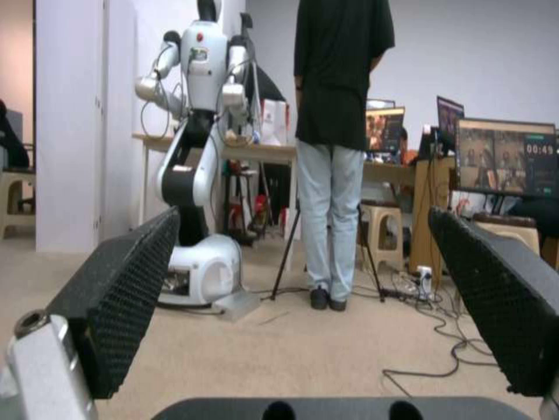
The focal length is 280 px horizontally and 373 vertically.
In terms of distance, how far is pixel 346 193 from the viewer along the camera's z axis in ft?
5.221

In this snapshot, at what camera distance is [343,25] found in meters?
1.423

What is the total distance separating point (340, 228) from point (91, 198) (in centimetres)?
190.3

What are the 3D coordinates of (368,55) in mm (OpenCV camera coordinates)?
(465, -599, 1490)

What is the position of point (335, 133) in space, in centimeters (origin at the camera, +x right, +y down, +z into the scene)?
(29.3, -29.0, 148.2)

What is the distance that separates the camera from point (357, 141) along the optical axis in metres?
1.513

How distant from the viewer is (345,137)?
4.882 feet

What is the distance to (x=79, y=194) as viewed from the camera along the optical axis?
2.200 metres

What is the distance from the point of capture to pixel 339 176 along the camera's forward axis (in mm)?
1580

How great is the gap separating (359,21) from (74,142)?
209.9cm

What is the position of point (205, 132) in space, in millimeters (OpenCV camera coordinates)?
(-434, -339, 1693)

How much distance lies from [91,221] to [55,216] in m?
0.245

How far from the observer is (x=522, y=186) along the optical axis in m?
1.716

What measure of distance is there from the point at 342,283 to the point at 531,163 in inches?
50.54

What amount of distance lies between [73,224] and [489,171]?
2.936 metres

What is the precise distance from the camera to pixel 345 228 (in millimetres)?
1632

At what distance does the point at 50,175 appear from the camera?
7.045 feet

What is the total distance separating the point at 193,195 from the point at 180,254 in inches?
9.33
